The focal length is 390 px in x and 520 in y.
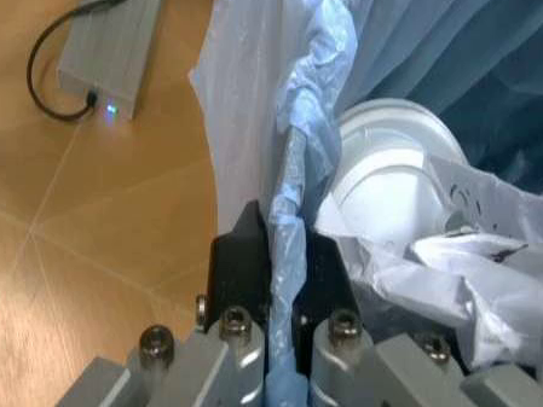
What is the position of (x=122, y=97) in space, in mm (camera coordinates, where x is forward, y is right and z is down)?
(641, -250, -134)

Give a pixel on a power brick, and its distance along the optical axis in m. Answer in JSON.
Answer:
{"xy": [108, 35], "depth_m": 0.657}

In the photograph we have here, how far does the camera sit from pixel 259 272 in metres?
0.107

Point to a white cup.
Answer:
(390, 169)

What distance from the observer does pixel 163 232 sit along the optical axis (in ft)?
2.105

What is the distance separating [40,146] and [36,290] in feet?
0.573

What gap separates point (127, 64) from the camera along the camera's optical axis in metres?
0.659

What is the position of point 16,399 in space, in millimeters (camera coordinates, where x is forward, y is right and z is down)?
(485, -343, 197)

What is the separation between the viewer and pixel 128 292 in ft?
1.936

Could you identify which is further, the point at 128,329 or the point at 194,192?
the point at 194,192

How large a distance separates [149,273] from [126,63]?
0.275 meters

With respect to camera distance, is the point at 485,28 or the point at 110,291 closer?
the point at 485,28

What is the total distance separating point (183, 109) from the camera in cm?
72.2

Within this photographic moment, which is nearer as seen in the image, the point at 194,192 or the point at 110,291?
the point at 110,291

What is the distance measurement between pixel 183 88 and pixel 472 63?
0.599m

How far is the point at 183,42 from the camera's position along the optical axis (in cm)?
76.3

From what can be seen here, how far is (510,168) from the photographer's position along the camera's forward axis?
0.235 m

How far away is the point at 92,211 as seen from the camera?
600mm

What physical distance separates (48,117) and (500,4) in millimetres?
628
